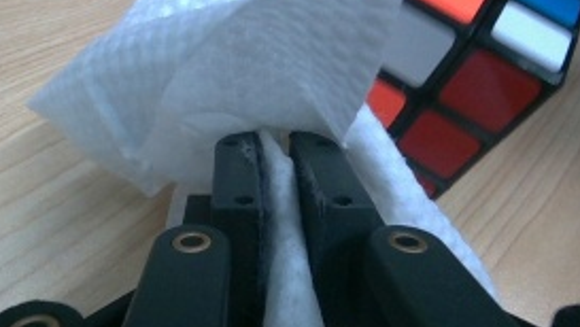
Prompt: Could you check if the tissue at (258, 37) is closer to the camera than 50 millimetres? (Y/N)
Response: N

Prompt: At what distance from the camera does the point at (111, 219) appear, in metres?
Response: 0.115 metres

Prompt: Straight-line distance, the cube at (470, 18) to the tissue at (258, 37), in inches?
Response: 1.9 inches

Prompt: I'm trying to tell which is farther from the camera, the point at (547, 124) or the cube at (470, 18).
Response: the point at (547, 124)

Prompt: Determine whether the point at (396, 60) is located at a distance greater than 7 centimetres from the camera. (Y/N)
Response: Y

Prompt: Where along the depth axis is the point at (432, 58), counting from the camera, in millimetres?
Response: 105 millimetres

